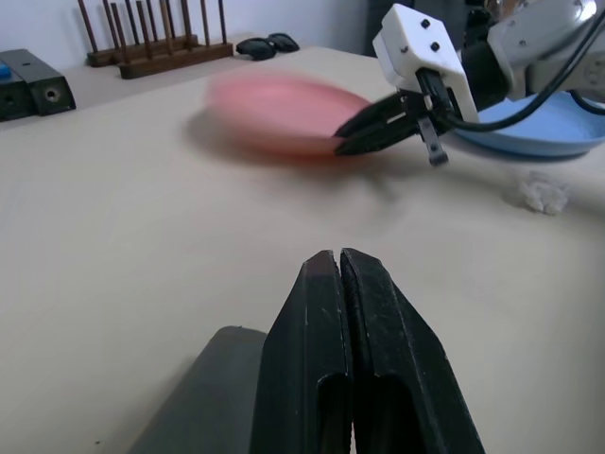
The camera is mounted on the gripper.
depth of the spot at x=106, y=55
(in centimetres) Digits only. 58.7
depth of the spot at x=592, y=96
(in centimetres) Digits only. 26.3
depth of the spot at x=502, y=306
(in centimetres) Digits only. 20.9
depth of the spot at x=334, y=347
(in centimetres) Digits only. 6.1
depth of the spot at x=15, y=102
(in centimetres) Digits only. 41.3
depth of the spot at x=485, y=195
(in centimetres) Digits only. 30.5
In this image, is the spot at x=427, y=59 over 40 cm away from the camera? no
